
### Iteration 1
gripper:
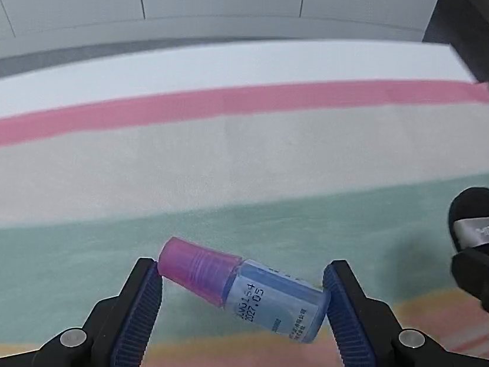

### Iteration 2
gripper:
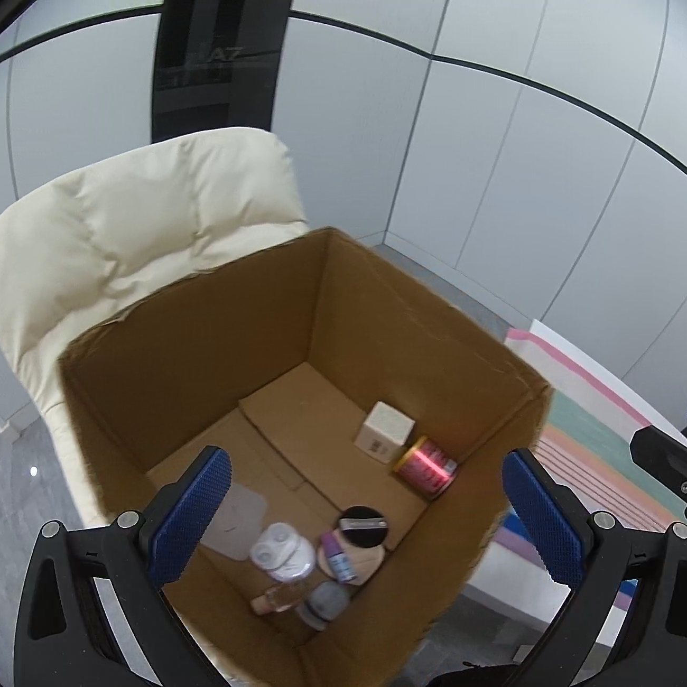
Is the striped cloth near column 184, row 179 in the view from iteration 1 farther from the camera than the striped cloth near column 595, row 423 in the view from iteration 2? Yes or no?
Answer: no
